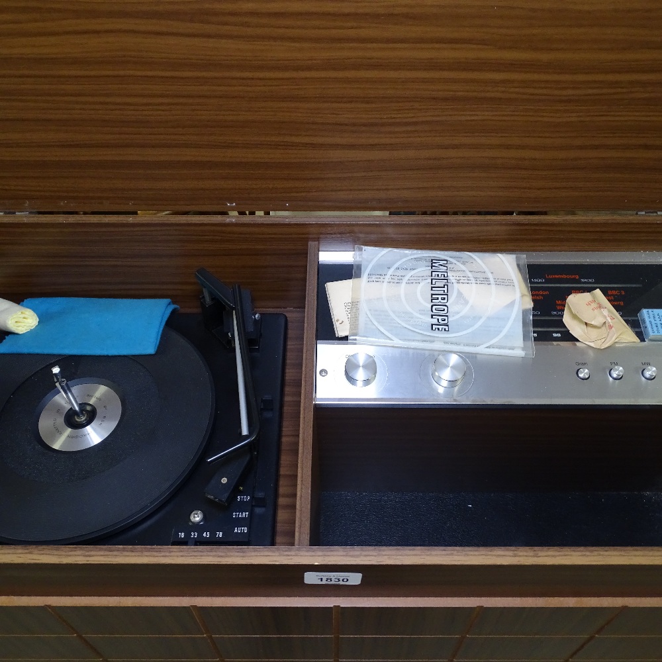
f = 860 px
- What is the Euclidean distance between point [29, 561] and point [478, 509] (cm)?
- approx 52.7 centimetres
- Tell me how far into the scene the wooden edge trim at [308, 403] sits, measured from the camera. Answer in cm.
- About 86.3 centimetres from the camera.
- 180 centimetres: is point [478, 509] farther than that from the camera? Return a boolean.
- False
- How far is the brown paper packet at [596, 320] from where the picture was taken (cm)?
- I'd estimate 92.8 centimetres.
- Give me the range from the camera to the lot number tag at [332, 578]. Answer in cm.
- 78.0 centimetres or so.
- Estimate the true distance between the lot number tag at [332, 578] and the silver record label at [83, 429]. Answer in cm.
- Roughly 30.2 centimetres in a straight line.
